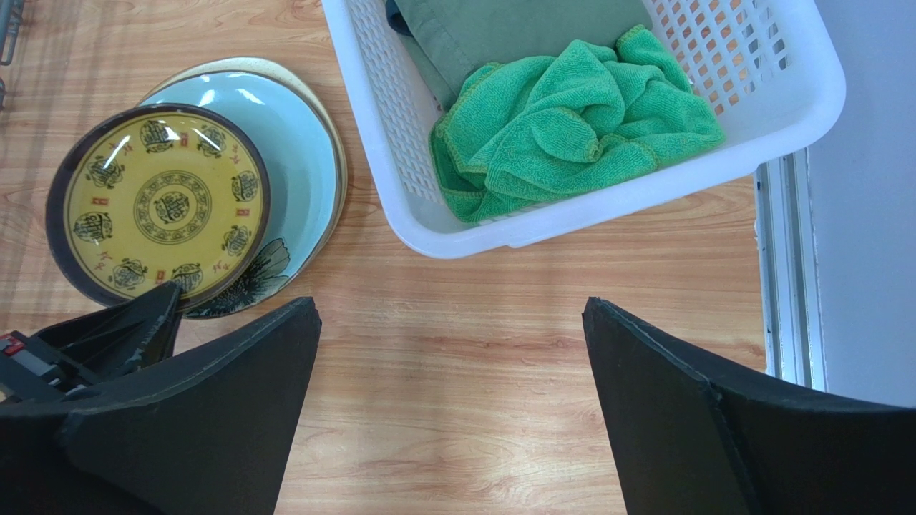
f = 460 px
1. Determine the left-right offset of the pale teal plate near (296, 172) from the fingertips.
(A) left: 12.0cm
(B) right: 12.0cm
A
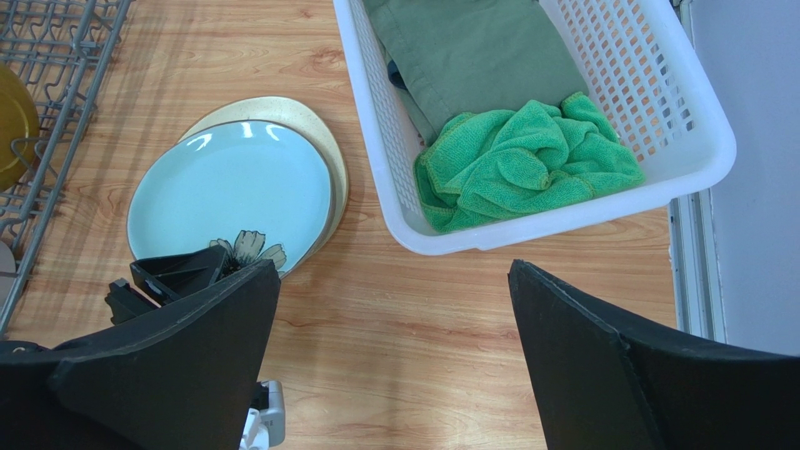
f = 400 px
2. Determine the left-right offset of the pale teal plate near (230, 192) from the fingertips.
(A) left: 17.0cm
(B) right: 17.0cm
A
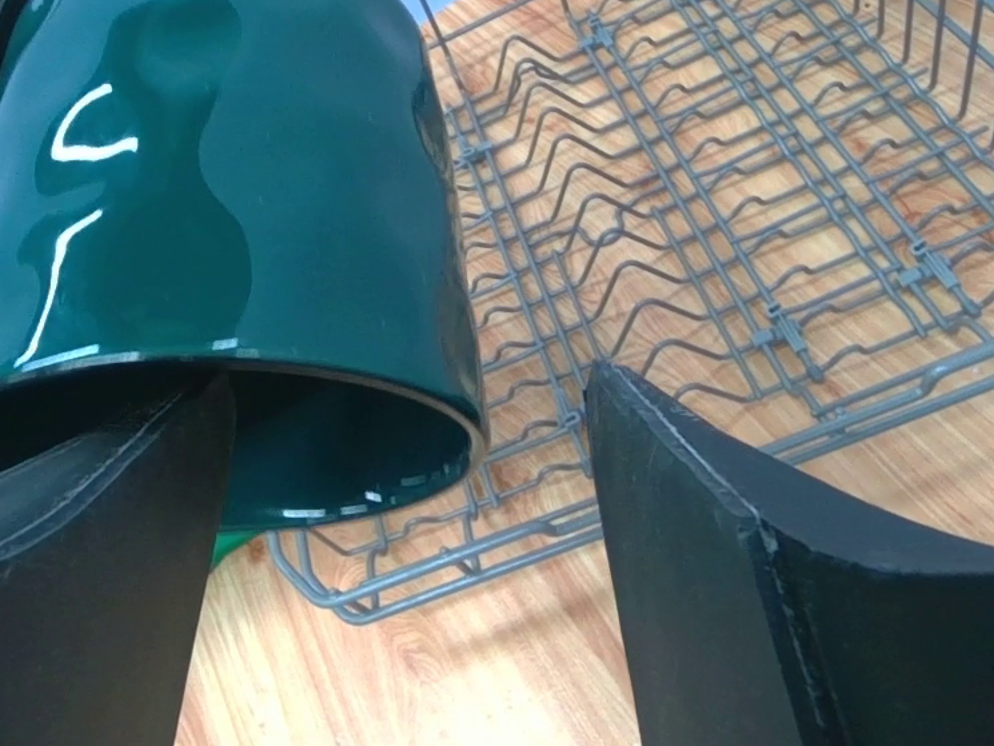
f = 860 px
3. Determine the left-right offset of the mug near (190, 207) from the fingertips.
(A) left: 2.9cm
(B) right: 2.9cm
A
